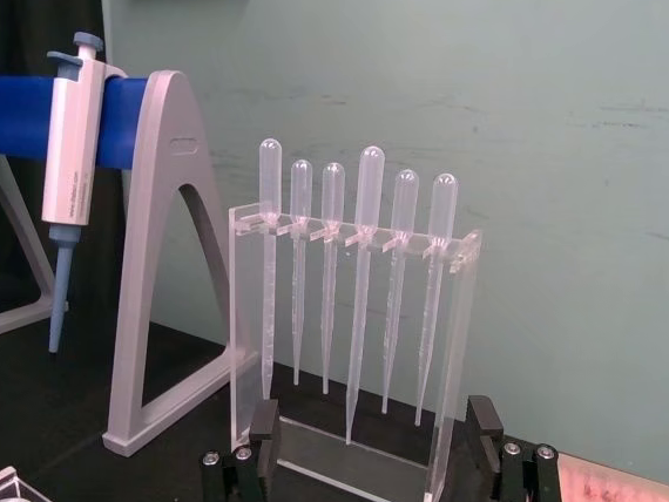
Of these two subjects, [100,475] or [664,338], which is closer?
[100,475]

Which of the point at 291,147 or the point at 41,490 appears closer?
the point at 41,490

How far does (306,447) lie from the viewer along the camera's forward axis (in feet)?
1.168

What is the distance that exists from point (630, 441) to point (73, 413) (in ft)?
2.348

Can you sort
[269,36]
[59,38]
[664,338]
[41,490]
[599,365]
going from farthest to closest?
[59,38] > [269,36] > [599,365] > [664,338] > [41,490]

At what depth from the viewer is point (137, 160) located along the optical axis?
13.06 inches

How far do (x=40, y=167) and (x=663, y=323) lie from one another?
1020mm

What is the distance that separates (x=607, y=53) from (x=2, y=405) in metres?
0.744

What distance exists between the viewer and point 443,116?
0.658m

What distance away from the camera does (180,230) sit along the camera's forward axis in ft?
3.058

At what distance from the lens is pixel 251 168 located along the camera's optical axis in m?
0.821

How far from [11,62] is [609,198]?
948 millimetres

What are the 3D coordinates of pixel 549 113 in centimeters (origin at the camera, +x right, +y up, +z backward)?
(27.7, 17.7, -59.3)

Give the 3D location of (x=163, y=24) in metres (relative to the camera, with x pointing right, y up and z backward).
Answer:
(-0.305, 0.406, -0.832)

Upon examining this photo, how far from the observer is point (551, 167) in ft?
1.991

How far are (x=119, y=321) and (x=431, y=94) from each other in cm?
51.6

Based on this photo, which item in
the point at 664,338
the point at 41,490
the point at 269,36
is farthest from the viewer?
the point at 269,36

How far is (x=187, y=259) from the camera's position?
943mm

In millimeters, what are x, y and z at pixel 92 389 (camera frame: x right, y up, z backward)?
(-228, -131, -431)

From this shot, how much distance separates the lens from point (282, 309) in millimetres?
866

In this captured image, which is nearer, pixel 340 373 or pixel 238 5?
pixel 238 5

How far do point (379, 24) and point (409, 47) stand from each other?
5.7 centimetres

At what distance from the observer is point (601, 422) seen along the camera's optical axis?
0.663 m
